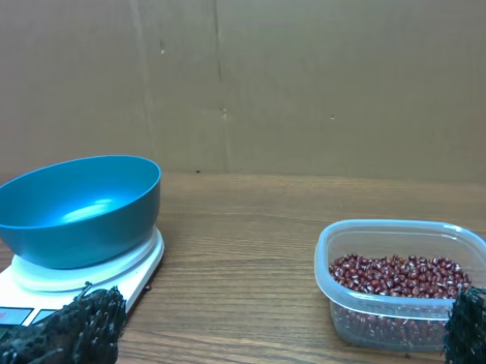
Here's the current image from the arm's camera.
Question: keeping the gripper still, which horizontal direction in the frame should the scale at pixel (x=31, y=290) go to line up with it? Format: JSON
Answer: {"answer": "right"}

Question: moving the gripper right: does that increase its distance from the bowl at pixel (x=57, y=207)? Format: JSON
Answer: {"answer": true}

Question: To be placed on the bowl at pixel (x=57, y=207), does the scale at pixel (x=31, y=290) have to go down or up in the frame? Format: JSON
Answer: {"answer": "up"}

